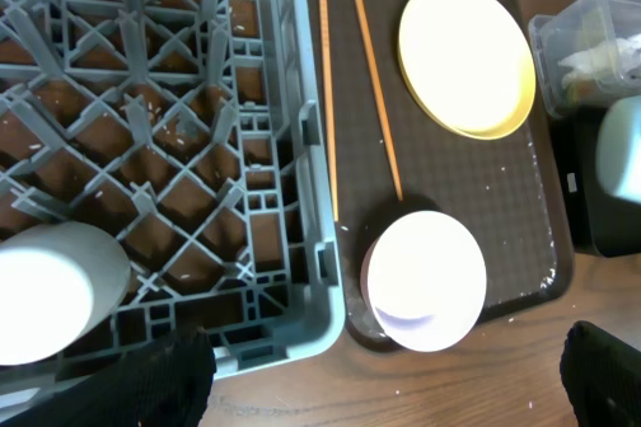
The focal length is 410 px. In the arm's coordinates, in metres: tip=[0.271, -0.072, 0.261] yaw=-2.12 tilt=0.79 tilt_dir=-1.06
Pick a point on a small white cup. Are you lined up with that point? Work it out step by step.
Small white cup: pixel (52, 276)
Where the gripper would land, going straight down: (233, 302)
Error right in the picture ≈ -0.098 m
Error up in the picture ≈ 0.016 m
Picture right, in the arm's axes = (cos(yaw), sin(yaw)) = (cos(-2.12), sin(-2.12)) = (-0.522, -0.853)
Picture up, in the arm's axes = (-sin(yaw), cos(yaw)) = (0.853, -0.522)
Move = error right · picture right + error up · picture up = -0.098 · (-0.522, -0.853) + 0.016 · (0.853, -0.522) = (0.065, 0.075) m
Goal = tip + move = (0.271, -0.072) + (0.065, 0.075) = (0.336, 0.003) m
Length of the move = √(0.065² + 0.075²) = 0.099 m
Lined up (within 0.02 m)? 0.099 ≥ 0.02, so no
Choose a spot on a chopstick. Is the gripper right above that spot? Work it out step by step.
Chopstick: pixel (380, 98)
Where the gripper would land, going straight down: (233, 302)
Error right in the picture ≈ 0.125 m
Error up in the picture ≈ 0.198 m
Picture right, in the arm's axes = (cos(yaw), sin(yaw)) = (cos(-2.12), sin(-2.12)) = (-0.522, -0.853)
Picture up, in the arm's axes = (-sin(yaw), cos(yaw)) = (0.853, -0.522)
Move = error right · picture right + error up · picture up = 0.125 · (-0.522, -0.853) + 0.198 · (0.853, -0.522) = (0.104, -0.210) m
Goal = tip + move = (0.271, -0.072) + (0.104, -0.210) = (0.375, -0.282) m
Length of the move = √(0.104² + (-0.210)²) = 0.234 m
Lined up (within 0.02 m)? 0.234 ≥ 0.02, so no
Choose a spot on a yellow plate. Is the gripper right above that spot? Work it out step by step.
Yellow plate: pixel (464, 56)
Where the gripper would land, going straight down: (233, 302)
Error right in the picture ≈ 0.230 m
Error up in the picture ≈ 0.272 m
Picture right, in the arm's axes = (cos(yaw), sin(yaw)) = (cos(-2.12), sin(-2.12)) = (-0.522, -0.853)
Picture up, in the arm's axes = (-sin(yaw), cos(yaw)) = (0.853, -0.522)
Move = error right · picture right + error up · picture up = 0.230 · (-0.522, -0.853) + 0.272 · (0.853, -0.522) = (0.112, -0.338) m
Goal = tip + move = (0.271, -0.072) + (0.112, -0.338) = (0.383, -0.410) m
Length of the move = √(0.112² + (-0.338)²) = 0.356 m
Lined up (within 0.02 m)? 0.356 ≥ 0.02, so no
